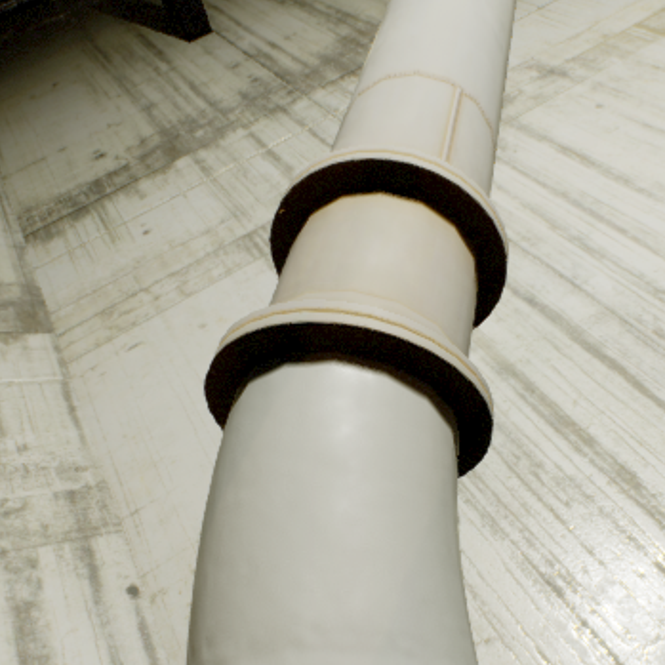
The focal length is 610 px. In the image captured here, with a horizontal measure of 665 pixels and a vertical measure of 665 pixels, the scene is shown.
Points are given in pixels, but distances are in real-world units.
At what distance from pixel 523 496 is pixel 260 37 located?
526 cm

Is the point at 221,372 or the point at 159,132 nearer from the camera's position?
the point at 221,372

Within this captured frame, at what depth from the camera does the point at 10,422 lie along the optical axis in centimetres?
298

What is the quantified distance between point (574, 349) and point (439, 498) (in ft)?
5.80

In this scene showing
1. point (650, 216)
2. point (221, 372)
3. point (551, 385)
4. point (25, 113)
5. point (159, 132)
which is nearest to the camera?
point (221, 372)

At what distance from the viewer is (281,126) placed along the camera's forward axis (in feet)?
15.6

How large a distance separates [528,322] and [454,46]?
125cm

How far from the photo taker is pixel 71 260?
4236 millimetres

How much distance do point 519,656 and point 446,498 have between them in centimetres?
108

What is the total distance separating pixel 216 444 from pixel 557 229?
2023mm

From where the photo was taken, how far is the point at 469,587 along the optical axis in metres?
1.99

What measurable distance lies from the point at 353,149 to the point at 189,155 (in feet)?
11.7

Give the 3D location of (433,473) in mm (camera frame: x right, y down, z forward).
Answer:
(189, 265, 1092)

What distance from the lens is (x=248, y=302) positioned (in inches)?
135

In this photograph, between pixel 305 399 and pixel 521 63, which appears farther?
pixel 521 63

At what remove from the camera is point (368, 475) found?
1.01 meters

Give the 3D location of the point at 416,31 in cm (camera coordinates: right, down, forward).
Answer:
(28, -93, 206)

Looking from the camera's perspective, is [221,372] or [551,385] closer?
[221,372]

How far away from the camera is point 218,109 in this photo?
524cm

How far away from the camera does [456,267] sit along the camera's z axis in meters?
1.46

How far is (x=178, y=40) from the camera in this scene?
6574 millimetres

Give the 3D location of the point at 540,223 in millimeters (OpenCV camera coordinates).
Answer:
(1102, -549, 3237)

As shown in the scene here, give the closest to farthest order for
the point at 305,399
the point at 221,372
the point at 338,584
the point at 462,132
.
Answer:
the point at 338,584, the point at 305,399, the point at 221,372, the point at 462,132
